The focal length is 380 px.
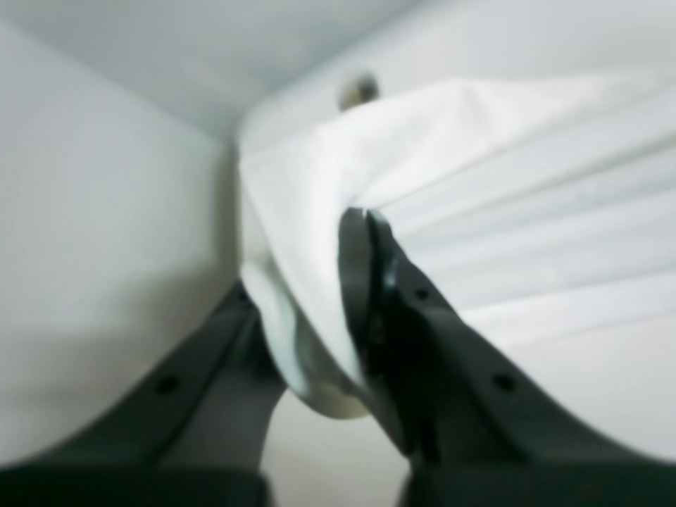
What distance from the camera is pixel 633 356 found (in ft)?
0.96

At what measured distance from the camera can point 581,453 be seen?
0.163 ft

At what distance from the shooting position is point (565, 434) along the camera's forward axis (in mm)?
53

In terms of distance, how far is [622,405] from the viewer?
0.29 meters

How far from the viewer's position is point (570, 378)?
31.5cm

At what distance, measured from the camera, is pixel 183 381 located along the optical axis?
64 millimetres

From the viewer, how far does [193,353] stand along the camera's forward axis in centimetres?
7.0

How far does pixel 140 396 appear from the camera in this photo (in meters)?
0.06
